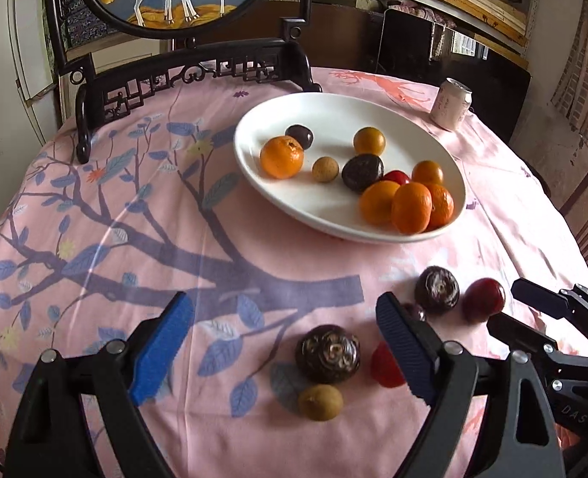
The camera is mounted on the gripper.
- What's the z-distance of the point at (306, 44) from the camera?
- 85.1 cm
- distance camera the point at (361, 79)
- 48.5 cm
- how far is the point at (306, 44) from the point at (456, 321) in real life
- 109.2 cm
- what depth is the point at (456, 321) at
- 18.1 cm
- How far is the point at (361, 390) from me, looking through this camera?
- 14.8 cm
